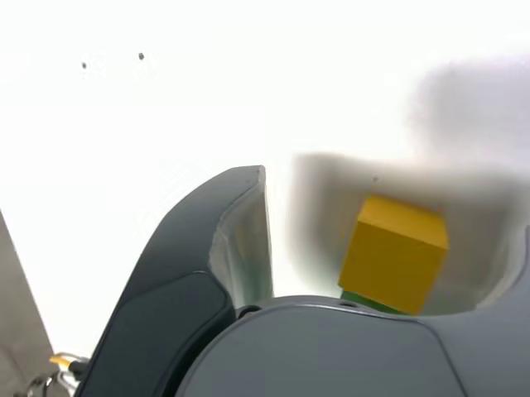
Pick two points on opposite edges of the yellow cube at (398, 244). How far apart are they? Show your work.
Actual size: about 5.8 cm
Opposite edges: (379, 304), (412, 205)
Apparent size = sqrt((412 - 379)^2 + (304 - 205)^2) = 104 px
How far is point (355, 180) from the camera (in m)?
0.188
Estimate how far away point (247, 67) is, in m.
0.192
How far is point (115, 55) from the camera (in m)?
0.230
